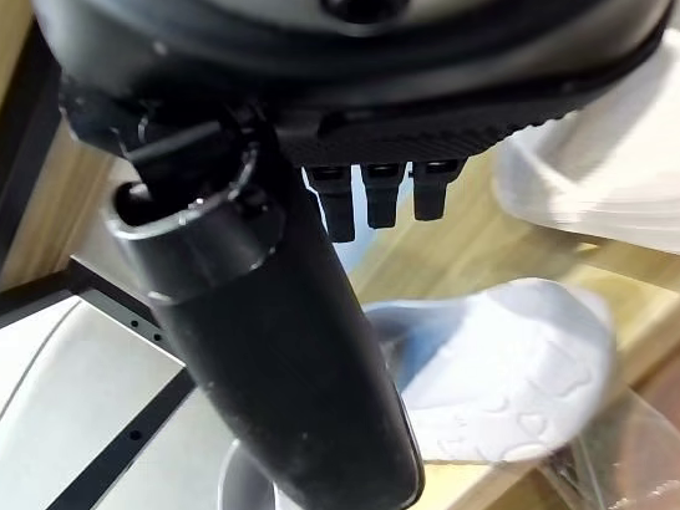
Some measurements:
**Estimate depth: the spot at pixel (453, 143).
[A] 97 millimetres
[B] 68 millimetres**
B

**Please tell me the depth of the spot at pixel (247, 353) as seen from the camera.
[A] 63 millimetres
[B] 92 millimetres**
A

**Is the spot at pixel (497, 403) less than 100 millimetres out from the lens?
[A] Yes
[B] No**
B

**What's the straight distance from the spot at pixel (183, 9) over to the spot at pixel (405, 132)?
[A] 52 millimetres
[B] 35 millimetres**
B

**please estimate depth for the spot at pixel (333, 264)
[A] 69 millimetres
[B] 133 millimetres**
A

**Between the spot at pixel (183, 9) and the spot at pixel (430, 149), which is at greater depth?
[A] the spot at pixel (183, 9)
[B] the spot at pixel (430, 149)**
B

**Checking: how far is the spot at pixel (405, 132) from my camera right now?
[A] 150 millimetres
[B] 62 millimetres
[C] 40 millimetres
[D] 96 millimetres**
B

